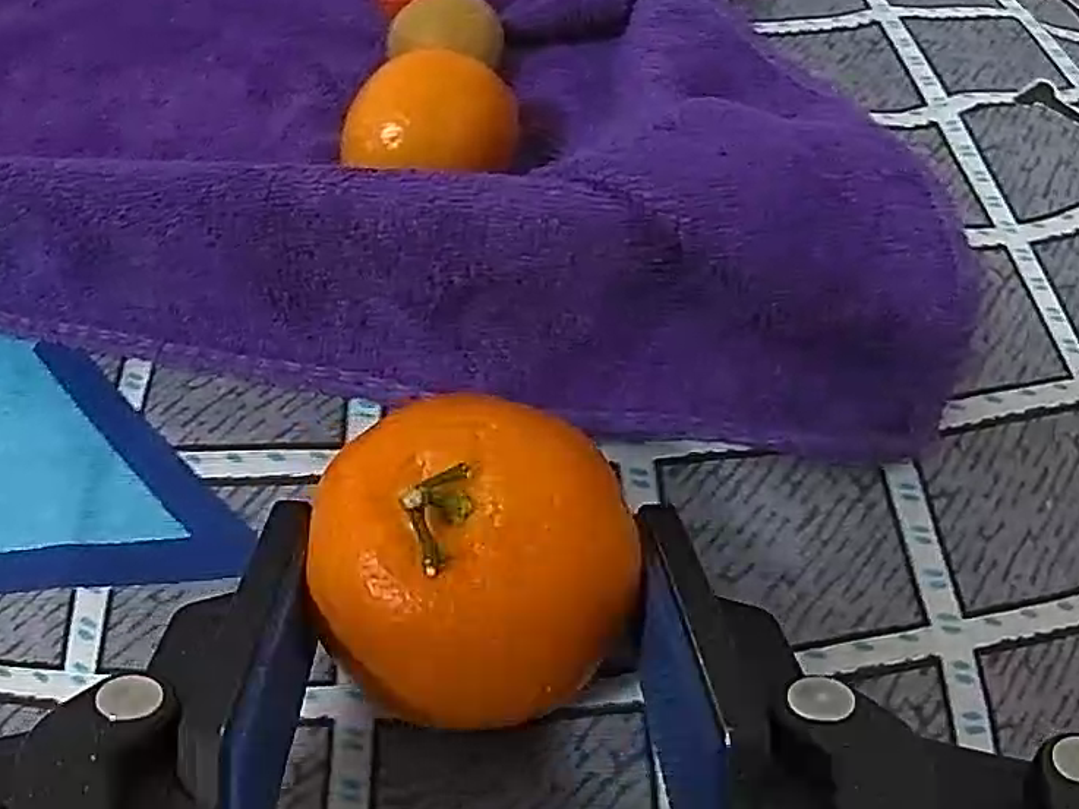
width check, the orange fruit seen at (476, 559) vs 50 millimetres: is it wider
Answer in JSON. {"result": false}
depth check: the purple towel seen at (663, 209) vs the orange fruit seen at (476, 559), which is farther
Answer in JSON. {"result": "purple towel"}
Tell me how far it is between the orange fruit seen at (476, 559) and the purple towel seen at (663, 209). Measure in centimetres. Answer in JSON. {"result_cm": 5.5}
